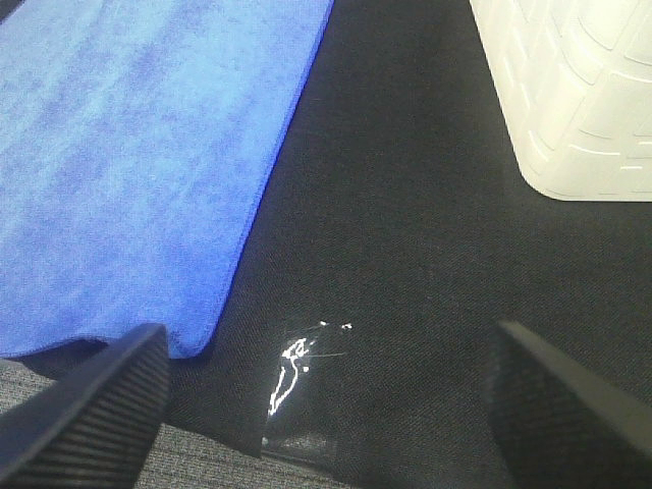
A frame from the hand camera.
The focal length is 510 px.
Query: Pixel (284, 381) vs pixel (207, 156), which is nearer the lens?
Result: pixel (284, 381)
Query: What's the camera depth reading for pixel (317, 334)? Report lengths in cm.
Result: about 34.9 cm
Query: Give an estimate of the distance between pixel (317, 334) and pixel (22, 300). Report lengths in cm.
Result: about 20.7 cm
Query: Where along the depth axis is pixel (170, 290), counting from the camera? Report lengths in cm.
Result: about 36.5 cm
